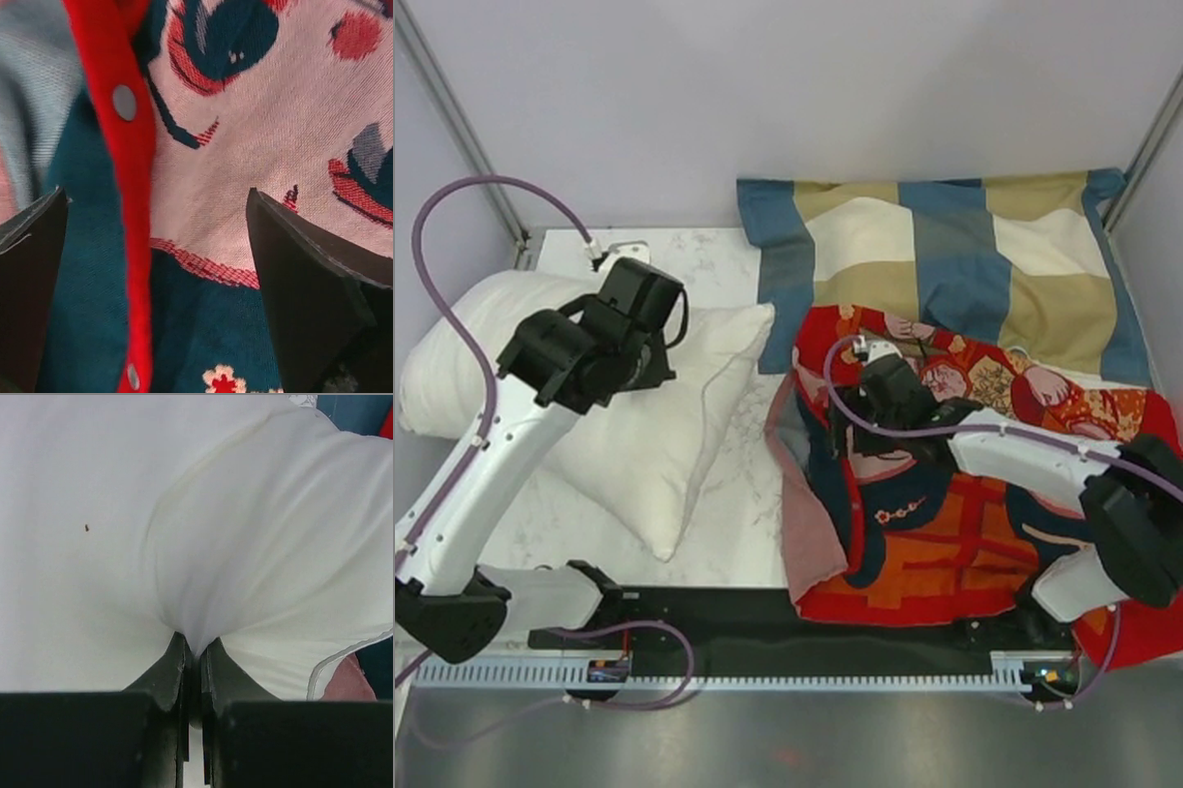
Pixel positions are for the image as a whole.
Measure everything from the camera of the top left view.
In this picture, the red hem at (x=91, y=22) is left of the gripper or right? left
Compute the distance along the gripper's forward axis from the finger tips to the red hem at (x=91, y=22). 6.2 cm
